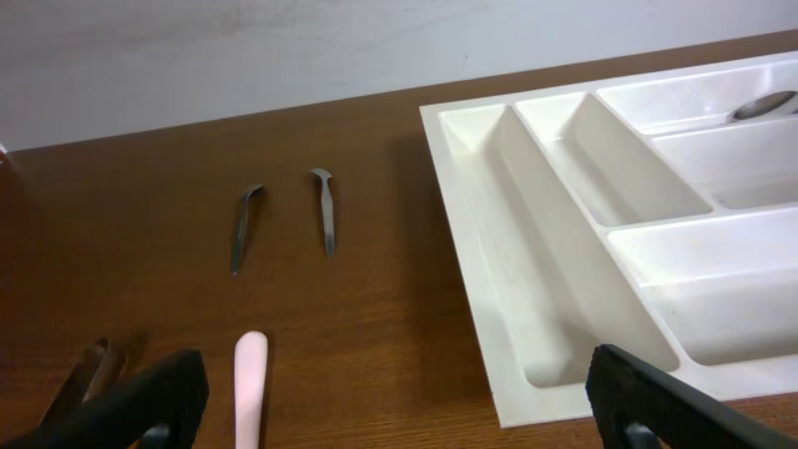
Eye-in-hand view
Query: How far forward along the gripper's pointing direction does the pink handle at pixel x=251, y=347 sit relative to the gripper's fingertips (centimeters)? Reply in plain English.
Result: Only counting the approach direction, the pink handle at pixel x=251, y=347 is forward of the fingertip plane by 13.8 centimeters.
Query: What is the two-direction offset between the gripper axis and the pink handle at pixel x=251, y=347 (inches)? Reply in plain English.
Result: The alignment correction needed for the pink handle at pixel x=251, y=347 in the gripper's frame is 4.0 inches left and 4.8 inches down.
